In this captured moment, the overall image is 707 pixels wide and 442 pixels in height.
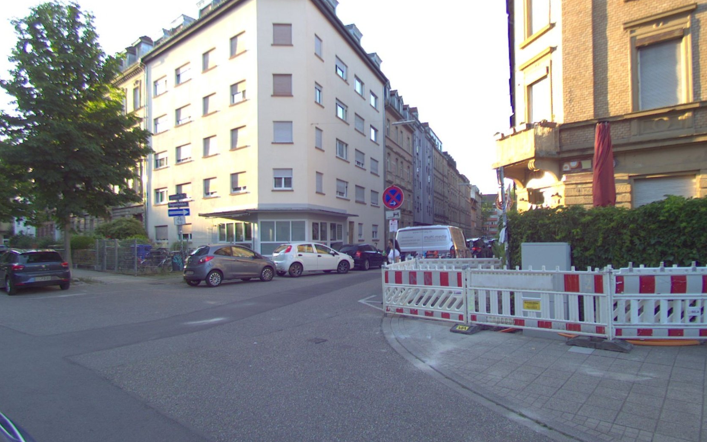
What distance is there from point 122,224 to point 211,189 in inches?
329

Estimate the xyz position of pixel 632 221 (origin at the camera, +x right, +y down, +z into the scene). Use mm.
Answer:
(4498, 9, 6779)

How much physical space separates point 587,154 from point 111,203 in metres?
18.6

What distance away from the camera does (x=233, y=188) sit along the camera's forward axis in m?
27.2

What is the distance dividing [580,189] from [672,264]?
25.5 feet

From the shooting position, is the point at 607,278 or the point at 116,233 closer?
the point at 607,278

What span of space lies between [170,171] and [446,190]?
5234 cm

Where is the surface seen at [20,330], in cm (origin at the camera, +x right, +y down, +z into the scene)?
(-585, 187, 752)

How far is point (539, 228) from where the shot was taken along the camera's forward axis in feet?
25.2

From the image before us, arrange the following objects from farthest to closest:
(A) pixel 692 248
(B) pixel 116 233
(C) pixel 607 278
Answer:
(B) pixel 116 233 > (A) pixel 692 248 > (C) pixel 607 278

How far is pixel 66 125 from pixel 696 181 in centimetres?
2074

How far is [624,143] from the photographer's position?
1266 centimetres

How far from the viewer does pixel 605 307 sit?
588 centimetres

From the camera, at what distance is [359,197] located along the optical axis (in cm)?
3422

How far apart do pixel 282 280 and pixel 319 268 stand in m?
2.09

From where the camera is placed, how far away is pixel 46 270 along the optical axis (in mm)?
14409

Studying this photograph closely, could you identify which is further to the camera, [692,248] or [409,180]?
[409,180]

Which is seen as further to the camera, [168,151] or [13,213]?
[168,151]

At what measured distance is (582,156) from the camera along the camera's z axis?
13564 millimetres

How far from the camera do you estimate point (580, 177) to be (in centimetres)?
1361

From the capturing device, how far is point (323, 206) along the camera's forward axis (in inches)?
1086

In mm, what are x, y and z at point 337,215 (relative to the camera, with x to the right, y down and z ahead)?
(-1075, -325, 27997)

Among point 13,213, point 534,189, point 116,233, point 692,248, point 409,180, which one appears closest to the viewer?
point 692,248
